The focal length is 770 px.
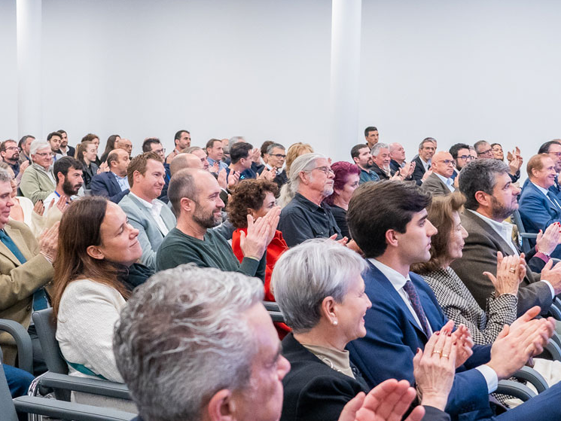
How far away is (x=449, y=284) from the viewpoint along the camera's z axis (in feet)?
9.86

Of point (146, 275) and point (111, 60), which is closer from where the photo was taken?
point (146, 275)

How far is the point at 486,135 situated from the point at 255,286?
34.8 feet

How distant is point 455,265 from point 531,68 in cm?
823

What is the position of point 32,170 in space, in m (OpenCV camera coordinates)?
(-2.27, -0.37, 6.94)

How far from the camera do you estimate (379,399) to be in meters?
1.43

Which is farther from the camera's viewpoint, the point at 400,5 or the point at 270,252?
the point at 400,5

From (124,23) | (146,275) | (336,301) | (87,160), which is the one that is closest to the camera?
(336,301)

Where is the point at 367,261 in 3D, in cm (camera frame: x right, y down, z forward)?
(27, 16, 246)

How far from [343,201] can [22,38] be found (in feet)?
26.9

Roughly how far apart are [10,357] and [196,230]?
91 centimetres

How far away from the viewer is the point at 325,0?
11946mm

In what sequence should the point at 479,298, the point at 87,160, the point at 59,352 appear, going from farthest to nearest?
the point at 87,160 → the point at 479,298 → the point at 59,352

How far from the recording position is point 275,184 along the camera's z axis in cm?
405

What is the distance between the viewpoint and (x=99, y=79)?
13539 mm

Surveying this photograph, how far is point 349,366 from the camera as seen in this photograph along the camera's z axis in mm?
2028

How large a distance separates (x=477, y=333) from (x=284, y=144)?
991 centimetres

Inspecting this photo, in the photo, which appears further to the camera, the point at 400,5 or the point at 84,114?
the point at 84,114

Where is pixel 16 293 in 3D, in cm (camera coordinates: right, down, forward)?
(-101, 32, 289)

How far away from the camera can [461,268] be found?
3494 mm

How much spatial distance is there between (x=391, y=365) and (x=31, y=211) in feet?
11.7

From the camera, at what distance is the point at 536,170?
5.62 m

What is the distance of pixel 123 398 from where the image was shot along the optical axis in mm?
2145
